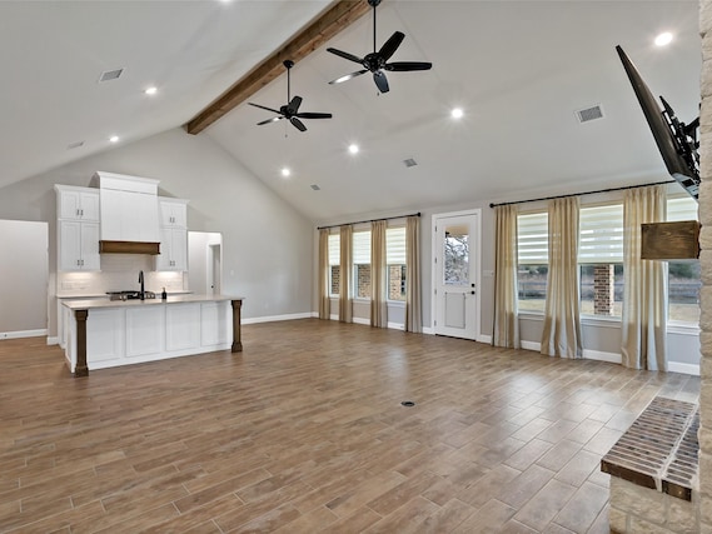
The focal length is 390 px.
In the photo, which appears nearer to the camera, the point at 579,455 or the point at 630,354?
the point at 579,455

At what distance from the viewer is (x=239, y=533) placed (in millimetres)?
1979

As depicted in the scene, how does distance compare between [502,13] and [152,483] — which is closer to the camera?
[152,483]

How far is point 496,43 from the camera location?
4395mm

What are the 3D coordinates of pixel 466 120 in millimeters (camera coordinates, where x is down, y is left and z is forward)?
(-2077, -1552, 5670)

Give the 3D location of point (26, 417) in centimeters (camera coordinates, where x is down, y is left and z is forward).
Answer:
(136, 299, 346)

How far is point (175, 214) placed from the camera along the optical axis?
8.09 m

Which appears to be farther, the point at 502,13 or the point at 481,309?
the point at 481,309

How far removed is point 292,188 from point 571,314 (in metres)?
6.46

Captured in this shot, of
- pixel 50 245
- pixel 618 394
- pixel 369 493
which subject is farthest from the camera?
pixel 50 245

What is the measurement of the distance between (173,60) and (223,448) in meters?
3.60

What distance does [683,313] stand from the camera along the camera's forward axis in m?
5.33

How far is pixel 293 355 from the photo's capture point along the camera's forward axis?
236 inches

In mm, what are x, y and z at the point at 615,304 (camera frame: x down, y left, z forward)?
(550, -3780, 5942)

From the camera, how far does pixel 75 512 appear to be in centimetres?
212

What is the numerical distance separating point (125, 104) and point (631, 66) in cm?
498

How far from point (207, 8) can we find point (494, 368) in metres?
5.11

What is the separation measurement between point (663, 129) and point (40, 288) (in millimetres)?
10073

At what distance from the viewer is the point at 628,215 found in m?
5.62

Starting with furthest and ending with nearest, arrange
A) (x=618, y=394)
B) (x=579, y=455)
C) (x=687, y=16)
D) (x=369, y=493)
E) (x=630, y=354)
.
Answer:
1. (x=630, y=354)
2. (x=618, y=394)
3. (x=687, y=16)
4. (x=579, y=455)
5. (x=369, y=493)

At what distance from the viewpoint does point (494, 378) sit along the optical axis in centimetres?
488

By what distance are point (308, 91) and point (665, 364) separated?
6.35 metres

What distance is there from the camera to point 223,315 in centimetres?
629
